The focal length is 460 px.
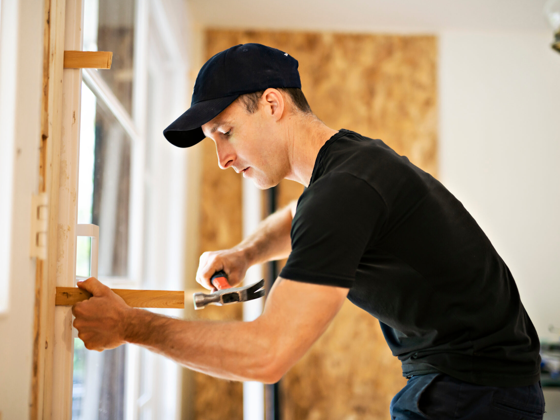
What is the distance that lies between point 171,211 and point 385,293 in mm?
2063

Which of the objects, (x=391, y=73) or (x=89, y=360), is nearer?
(x=89, y=360)

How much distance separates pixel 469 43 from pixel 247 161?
3077 millimetres

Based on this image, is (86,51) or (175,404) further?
(175,404)

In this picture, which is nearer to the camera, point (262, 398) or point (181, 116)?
point (181, 116)

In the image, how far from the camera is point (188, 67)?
3.03 m

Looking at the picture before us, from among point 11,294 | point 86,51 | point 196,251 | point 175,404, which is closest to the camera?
point 11,294

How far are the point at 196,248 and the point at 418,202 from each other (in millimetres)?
2520

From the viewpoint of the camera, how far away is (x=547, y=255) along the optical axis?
343 centimetres

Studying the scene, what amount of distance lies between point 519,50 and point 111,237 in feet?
11.2

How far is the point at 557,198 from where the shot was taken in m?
3.49

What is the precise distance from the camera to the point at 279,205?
3342 millimetres

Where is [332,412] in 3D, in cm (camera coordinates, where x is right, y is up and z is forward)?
(37, -141, 318)

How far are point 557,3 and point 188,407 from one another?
3.10 metres

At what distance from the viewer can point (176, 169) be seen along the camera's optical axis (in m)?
2.85

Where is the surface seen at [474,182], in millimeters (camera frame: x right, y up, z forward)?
(1488, 209, 3485)

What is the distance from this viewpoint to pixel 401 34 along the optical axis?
11.6 ft

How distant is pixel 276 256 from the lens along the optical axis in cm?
151

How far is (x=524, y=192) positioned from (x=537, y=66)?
101 centimetres

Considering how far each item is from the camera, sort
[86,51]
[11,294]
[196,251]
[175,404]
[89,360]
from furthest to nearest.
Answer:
1. [196,251]
2. [175,404]
3. [89,360]
4. [86,51]
5. [11,294]

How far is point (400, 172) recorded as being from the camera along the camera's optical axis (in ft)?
2.98

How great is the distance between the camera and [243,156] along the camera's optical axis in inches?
46.5

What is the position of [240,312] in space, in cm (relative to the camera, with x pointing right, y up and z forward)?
(-28, -71, 318)
